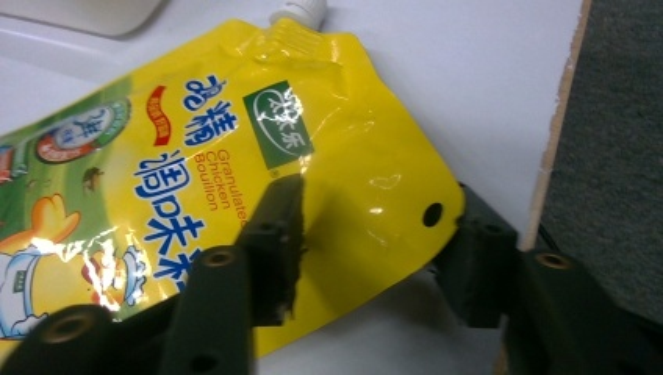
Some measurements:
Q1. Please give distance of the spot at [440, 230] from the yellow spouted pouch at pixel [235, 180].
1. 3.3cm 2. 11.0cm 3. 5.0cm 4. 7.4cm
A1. 4

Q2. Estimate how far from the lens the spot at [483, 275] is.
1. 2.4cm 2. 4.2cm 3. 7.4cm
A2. 3

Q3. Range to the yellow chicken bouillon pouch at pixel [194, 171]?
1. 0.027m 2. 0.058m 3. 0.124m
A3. 3

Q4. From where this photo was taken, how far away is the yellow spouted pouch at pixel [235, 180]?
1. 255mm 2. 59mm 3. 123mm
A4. 3

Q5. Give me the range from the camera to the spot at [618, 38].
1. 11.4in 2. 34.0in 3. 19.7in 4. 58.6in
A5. 2

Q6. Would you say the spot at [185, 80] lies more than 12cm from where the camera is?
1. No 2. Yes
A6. 2

